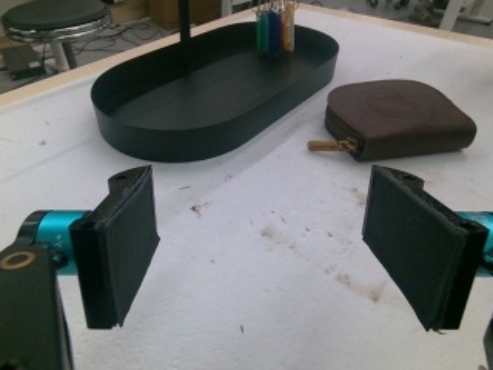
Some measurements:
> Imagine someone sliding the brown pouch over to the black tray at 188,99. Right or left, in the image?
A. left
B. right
A.
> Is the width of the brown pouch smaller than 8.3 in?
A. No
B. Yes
B.
